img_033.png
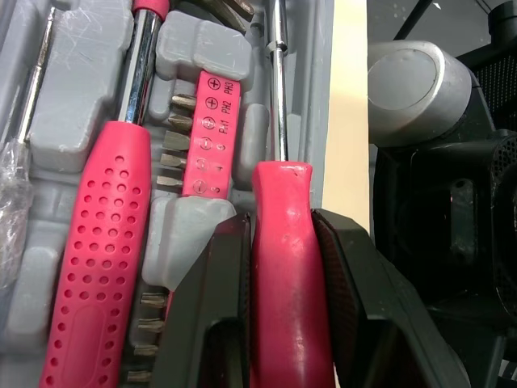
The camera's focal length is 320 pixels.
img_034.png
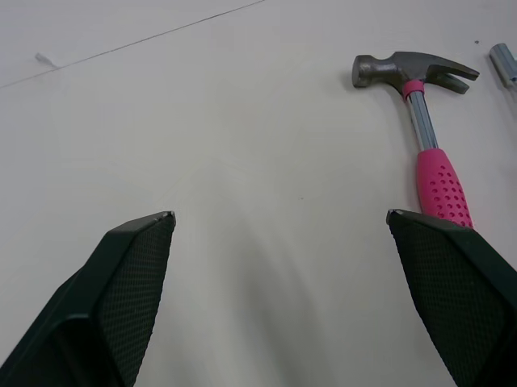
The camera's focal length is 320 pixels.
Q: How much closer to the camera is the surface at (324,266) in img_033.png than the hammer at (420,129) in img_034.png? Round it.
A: 0.10 meters
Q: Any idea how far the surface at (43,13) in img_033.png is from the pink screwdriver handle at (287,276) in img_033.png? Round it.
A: 0.11 meters
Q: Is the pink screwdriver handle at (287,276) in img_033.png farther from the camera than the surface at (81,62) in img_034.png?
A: Nope
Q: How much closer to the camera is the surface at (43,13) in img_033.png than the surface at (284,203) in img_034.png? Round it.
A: 0.07 meters
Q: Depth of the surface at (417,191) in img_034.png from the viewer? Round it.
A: 0.17 meters
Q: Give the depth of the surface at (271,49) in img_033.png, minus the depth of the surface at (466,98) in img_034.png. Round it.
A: -0.08 meters
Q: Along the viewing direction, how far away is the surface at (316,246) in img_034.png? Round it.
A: 0.16 meters
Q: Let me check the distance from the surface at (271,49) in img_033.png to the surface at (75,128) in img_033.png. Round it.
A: 0.07 meters
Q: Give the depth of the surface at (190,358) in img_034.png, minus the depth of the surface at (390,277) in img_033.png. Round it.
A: 0.07 meters
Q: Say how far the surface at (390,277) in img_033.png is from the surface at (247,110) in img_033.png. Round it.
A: 0.08 meters
